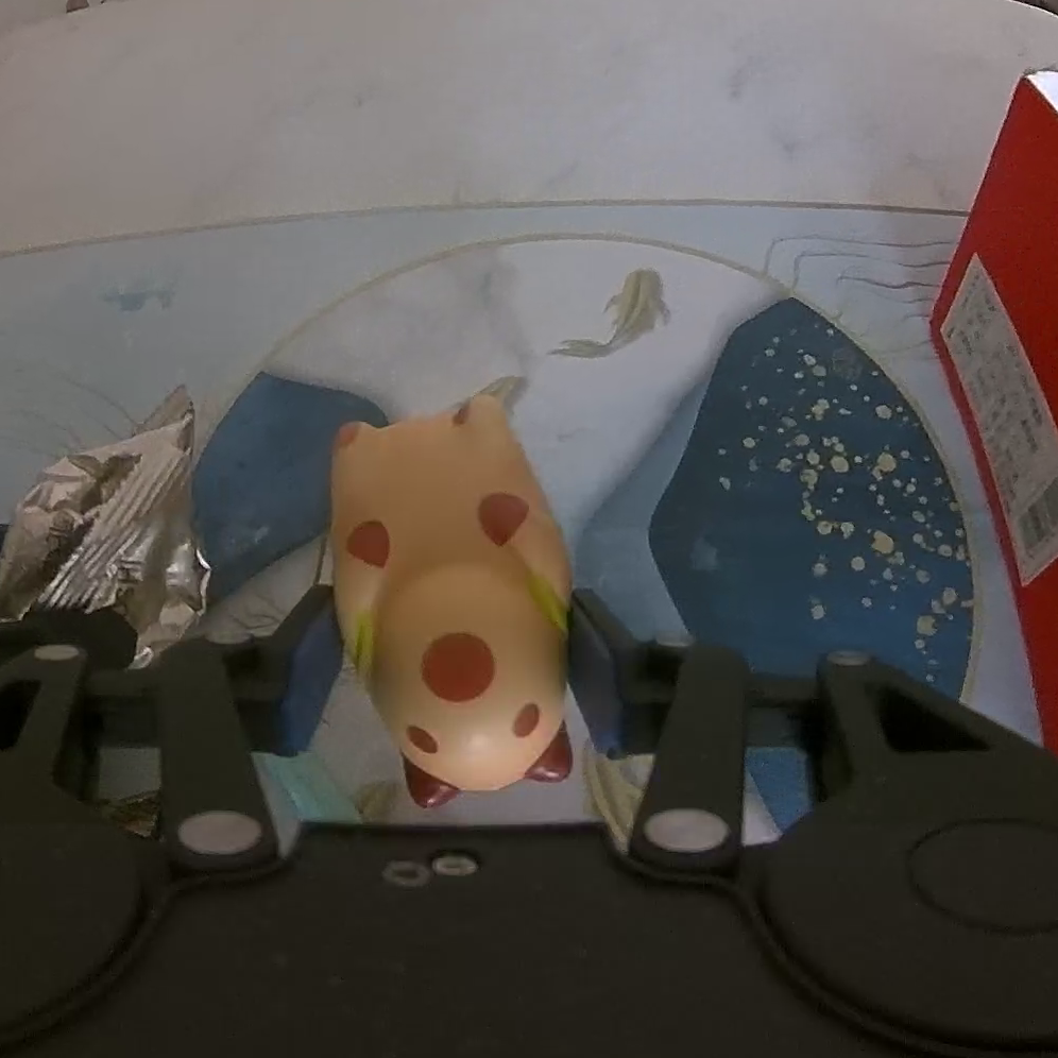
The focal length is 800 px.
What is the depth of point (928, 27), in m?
0.40
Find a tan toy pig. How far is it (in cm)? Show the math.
Position in the image: (447, 545)
Edges: (418, 418), (493, 789)
Size in the image = √((493 - 418)² + (789 - 418)²) = 379 px
True size ≈ 6.7 cm
Distance = focal length · true size / size in the image = 800 · 6.7 / 379 = 14.1 cm
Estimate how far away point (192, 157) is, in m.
0.37
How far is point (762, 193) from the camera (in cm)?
30.6
